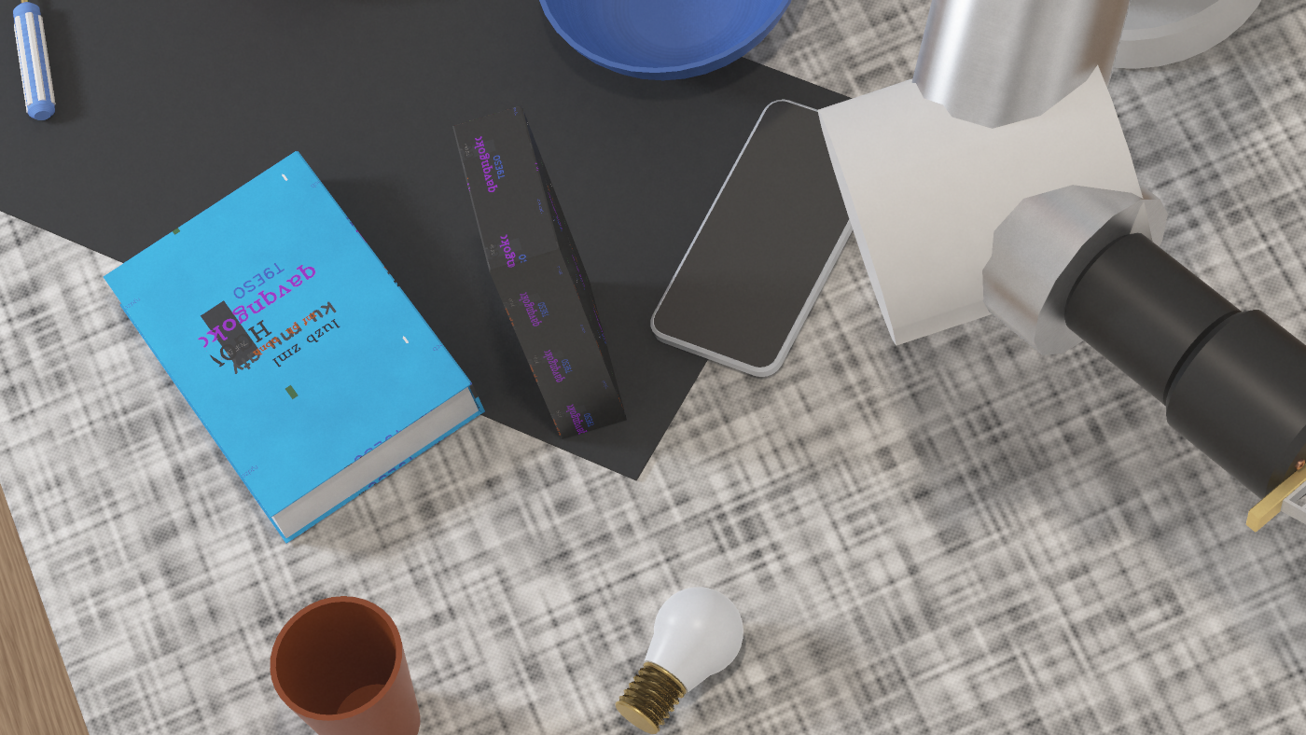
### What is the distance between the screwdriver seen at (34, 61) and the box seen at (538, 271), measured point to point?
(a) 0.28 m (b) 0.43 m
b

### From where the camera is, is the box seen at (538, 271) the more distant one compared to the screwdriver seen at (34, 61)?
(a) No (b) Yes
a

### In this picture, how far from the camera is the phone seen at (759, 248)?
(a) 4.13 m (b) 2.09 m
b

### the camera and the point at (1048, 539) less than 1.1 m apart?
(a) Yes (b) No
b

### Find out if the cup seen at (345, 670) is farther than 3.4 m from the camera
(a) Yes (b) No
b

